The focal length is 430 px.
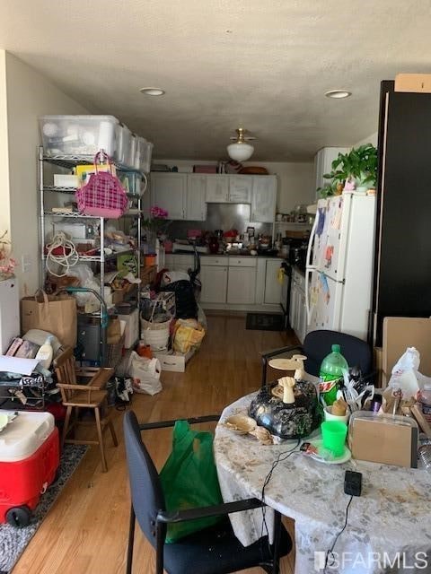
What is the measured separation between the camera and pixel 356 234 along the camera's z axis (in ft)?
9.25

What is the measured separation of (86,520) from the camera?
202 cm

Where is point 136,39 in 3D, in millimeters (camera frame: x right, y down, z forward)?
(-401, -1263, 2186)

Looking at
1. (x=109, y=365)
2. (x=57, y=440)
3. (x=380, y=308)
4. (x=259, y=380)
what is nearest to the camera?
(x=57, y=440)

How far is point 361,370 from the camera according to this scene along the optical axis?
2.37m

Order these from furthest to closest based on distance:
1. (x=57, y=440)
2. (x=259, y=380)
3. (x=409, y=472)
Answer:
(x=259, y=380), (x=57, y=440), (x=409, y=472)

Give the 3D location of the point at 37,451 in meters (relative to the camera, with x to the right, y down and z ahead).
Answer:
(-0.83, 0.77, 2.00)

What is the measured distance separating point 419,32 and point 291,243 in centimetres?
390

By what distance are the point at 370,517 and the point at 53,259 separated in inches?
99.9

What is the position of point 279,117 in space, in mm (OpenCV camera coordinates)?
(560, -1478, 3736)

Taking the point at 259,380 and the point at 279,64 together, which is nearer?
the point at 279,64

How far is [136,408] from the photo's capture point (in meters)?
3.20

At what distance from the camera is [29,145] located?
9.19 ft

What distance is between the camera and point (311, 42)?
85.6 inches

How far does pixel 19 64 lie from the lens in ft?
8.54

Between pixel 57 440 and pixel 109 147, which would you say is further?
pixel 109 147

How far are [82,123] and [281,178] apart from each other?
4.27m

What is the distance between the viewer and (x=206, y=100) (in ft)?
10.7

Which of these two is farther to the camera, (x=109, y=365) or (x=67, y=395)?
(x=109, y=365)

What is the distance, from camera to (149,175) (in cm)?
644

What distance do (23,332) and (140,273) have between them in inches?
63.2

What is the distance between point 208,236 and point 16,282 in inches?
170

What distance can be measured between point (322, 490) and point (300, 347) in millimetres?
1500
